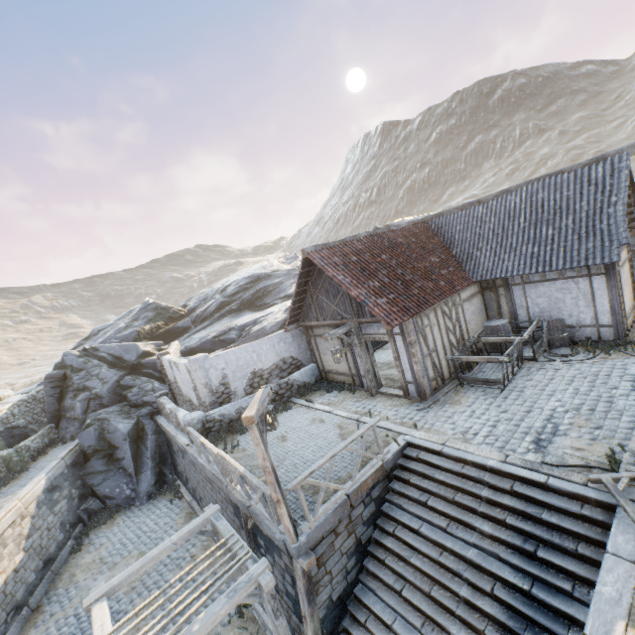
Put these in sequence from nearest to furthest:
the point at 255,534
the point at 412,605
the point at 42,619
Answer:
the point at 412,605, the point at 255,534, the point at 42,619

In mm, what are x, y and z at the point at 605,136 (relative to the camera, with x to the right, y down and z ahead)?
(53192, -33417, 58594)

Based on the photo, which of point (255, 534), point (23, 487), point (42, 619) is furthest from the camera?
point (23, 487)

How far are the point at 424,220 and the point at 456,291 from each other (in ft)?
18.4

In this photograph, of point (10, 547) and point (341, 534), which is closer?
point (341, 534)

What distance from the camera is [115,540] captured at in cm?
1358

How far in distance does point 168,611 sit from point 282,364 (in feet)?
30.1

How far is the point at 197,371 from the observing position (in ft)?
41.9

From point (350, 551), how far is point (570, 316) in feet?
34.9

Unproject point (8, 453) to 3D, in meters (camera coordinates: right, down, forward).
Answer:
(-14.84, 6.55, 15.24)

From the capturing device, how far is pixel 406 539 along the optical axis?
24.3ft

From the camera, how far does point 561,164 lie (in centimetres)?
5772

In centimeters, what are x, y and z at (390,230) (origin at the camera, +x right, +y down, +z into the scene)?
(325, -387, 1416)

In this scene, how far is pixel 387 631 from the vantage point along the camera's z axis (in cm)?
670

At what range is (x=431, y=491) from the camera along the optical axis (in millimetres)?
7699

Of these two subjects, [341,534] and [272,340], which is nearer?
[341,534]

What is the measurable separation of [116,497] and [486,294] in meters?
19.9

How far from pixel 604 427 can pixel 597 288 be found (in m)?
5.50

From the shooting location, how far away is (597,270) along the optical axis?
33.7ft

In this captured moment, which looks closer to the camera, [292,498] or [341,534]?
[341,534]

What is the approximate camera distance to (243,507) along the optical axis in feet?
27.8

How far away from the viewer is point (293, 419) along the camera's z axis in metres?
12.3

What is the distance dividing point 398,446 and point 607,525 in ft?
14.1
